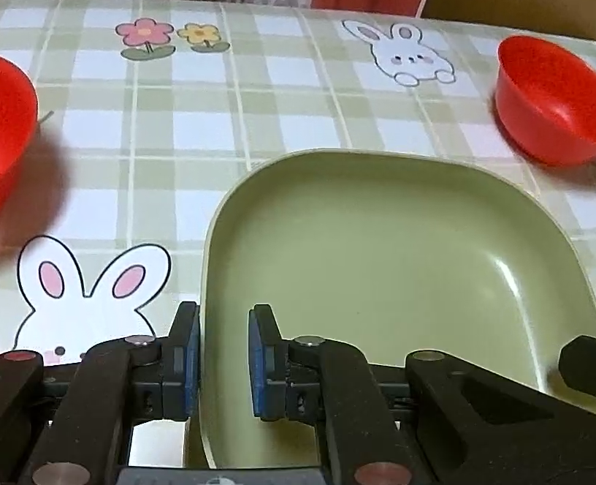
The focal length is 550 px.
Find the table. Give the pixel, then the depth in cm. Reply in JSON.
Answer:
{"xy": [269, 109], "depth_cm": 32.0}

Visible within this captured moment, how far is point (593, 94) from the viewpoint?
1.176ft

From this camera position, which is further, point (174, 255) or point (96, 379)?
point (174, 255)

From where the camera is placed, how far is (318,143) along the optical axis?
31.2 centimetres

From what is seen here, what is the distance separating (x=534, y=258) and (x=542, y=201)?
144mm

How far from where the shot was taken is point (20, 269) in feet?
0.730

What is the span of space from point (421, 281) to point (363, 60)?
0.227 metres

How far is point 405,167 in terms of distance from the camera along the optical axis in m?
0.206

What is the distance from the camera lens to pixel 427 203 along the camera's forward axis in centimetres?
21.3

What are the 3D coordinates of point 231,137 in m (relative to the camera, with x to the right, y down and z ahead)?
(-0.037, -0.059, 0.300)

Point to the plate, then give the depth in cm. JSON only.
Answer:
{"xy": [386, 270], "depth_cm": 20.0}

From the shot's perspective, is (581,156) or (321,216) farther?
(581,156)

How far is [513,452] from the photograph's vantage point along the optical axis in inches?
2.59

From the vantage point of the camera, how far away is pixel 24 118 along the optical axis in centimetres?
22.7

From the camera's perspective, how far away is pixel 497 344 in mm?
194

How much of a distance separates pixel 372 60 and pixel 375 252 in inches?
8.73

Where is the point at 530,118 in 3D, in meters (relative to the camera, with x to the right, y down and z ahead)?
(0.151, -0.075, 0.321)

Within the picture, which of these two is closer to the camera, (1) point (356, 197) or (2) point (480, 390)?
(2) point (480, 390)

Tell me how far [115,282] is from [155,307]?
0.022 meters
